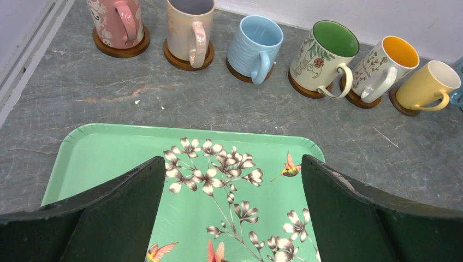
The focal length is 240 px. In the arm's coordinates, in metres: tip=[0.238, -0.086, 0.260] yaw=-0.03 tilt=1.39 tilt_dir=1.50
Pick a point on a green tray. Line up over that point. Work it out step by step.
Green tray: pixel (216, 200)
Going straight down, the gripper lands at: (198, 220)
Offset right in the image ≈ 0.027 m
Offset up in the image ≈ 0.031 m
Image right, in the arm's axes = (cos(yaw), sin(yaw)) = (cos(-0.03), sin(-0.03)) = (1.000, -0.030)
Image up, in the arm's axes = (-sin(yaw), cos(yaw)) = (0.030, 1.000)
Move = offset right × image right + offset up × image up = 0.027 × (1.000, -0.030) + 0.031 × (0.030, 1.000) = (0.028, 0.030) m
Target = tip + move = (0.238, -0.086) + (0.028, 0.030) = (0.266, -0.056) m
Distance to move = √(0.028² + 0.030²) = 0.041 m
Lined up to begin with (within 0.02 m)? 0.041 ≥ 0.02, so no
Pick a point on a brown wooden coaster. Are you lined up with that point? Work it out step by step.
Brown wooden coaster: pixel (128, 53)
Going straight down, the gripper lands at: (198, 220)
Offset right in the image ≈ -0.163 m
Offset up in the image ≈ 0.309 m
Image right, in the arm's axes = (cos(yaw), sin(yaw)) = (cos(-0.03), sin(-0.03)) = (1.000, -0.030)
Image up, in the arm's axes = (-sin(yaw), cos(yaw)) = (0.030, 1.000)
Move = offset right × image right + offset up × image up = -0.163 × (1.000, -0.030) + 0.309 × (0.030, 1.000) = (-0.154, 0.314) m
Target = tip + move = (0.238, -0.086) + (-0.154, 0.314) = (0.084, 0.228) m
Distance to move = √((-0.154)² + 0.314²) = 0.350 m
Lined up (within 0.02 m)? 0.350 ≥ 0.02, so no
